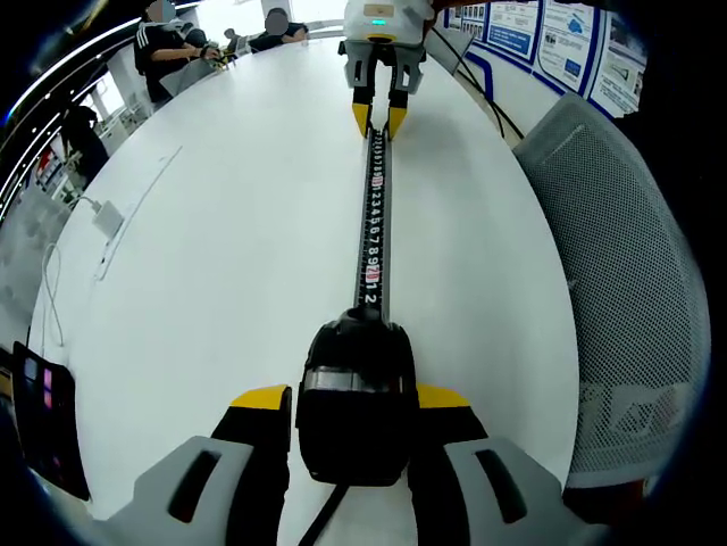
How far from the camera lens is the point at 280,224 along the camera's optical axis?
21.8 centimetres

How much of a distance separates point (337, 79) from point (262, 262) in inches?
19.65

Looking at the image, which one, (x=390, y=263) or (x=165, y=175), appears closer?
(x=390, y=263)

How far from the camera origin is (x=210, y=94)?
19.67 inches

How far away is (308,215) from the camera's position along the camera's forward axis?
222 millimetres

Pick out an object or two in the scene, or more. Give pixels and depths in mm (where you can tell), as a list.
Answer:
- case [354, 398]
- blade [374, 217]: 213 mm

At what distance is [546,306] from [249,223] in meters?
0.303

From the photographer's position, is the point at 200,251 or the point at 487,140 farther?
the point at 487,140

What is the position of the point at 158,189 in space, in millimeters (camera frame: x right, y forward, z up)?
(-326, 274, 144)

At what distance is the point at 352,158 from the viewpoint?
259mm

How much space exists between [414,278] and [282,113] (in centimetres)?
37.2

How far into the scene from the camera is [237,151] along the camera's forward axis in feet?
0.947

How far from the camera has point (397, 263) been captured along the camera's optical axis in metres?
0.198

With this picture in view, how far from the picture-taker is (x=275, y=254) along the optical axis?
20.3 centimetres

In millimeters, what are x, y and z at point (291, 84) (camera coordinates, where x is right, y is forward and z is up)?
(-156, 421, 458)

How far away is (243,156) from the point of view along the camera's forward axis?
0.921 ft

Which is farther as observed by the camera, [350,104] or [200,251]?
[350,104]

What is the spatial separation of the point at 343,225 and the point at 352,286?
0.061 m
